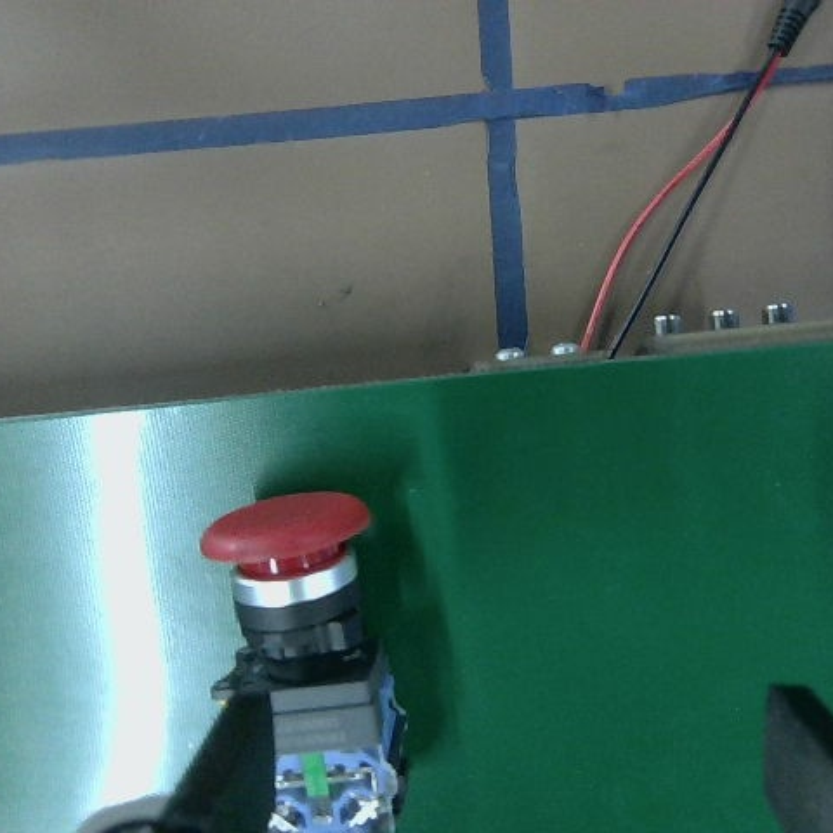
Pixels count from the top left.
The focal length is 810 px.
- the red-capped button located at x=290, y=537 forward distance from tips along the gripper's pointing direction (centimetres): 3.3
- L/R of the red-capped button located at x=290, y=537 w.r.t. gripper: left
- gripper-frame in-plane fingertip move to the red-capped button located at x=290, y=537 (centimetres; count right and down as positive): -5.1, -2.6
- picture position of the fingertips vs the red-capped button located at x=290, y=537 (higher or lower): lower
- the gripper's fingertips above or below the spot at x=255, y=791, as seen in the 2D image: above
